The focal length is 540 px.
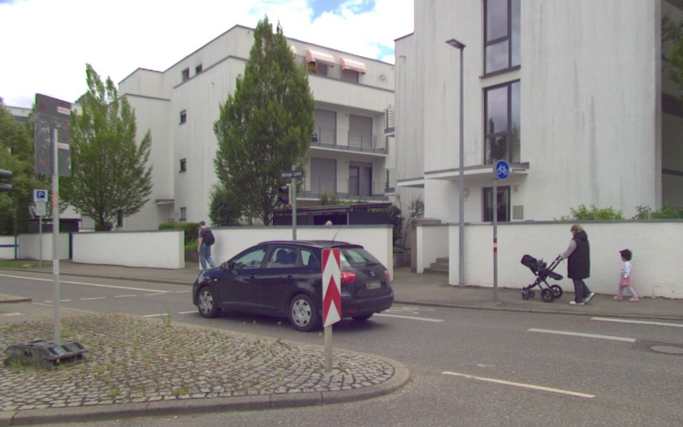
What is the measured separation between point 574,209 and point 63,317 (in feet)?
41.0

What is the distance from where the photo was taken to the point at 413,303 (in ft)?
25.7

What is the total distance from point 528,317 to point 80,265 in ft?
85.7

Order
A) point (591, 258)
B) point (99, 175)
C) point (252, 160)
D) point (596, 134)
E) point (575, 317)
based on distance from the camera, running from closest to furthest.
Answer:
point (575, 317) → point (591, 258) → point (596, 134) → point (252, 160) → point (99, 175)

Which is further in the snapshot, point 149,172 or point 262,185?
point 149,172

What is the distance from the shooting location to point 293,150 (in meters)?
21.3

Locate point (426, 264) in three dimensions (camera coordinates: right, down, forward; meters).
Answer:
(1.33, 0.78, 8.39)

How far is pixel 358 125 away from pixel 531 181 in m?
19.5

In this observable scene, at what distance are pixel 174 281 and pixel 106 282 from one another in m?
3.61

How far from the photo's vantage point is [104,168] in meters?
29.2

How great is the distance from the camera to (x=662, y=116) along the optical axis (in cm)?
1318

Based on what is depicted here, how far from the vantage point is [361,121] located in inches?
1353

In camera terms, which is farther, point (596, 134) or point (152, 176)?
point (152, 176)

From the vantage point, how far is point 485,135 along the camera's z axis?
1712 centimetres

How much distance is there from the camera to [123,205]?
1169 inches

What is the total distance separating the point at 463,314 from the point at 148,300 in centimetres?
772

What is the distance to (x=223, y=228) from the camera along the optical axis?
972 inches

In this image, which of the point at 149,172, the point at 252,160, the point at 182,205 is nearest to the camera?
the point at 252,160

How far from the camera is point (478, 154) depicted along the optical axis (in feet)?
56.2

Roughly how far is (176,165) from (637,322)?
29.3 m

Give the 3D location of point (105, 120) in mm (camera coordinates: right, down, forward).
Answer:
(-13294, -5085, 30845)

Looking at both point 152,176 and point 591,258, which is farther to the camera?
point 152,176

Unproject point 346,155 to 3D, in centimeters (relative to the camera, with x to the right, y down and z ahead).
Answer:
(35, -337, 3244)
